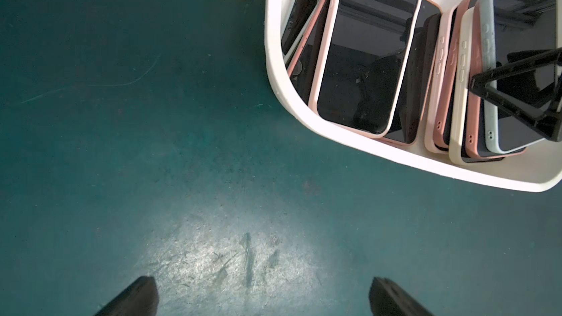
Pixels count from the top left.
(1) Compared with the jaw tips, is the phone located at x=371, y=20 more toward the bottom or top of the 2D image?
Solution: The phone located at x=371, y=20 is closer to the top edge than the jaw tips.
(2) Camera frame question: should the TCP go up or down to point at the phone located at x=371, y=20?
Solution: Up, as the camera sees it.
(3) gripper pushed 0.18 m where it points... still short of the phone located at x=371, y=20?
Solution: no
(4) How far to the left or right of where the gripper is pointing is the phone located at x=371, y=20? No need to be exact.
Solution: Close to 0.08 m right.
